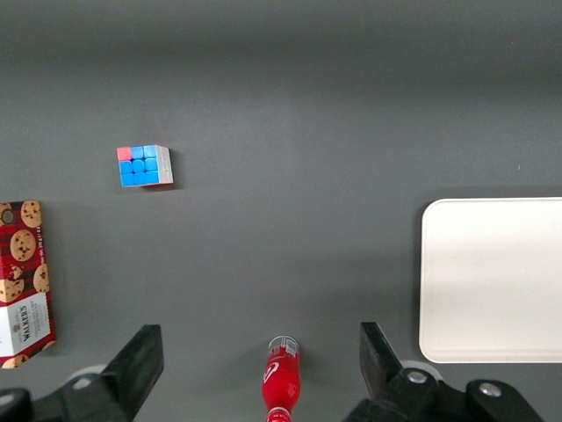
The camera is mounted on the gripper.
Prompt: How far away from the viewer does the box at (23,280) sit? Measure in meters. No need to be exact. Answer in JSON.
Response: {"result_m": 0.50}

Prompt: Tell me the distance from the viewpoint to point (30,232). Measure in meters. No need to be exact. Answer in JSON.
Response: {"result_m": 0.52}

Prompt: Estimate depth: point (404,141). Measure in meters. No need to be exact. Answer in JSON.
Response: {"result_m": 0.52}

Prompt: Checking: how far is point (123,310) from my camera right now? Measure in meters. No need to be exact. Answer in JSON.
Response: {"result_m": 0.56}

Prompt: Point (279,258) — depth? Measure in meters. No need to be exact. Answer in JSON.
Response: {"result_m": 0.54}

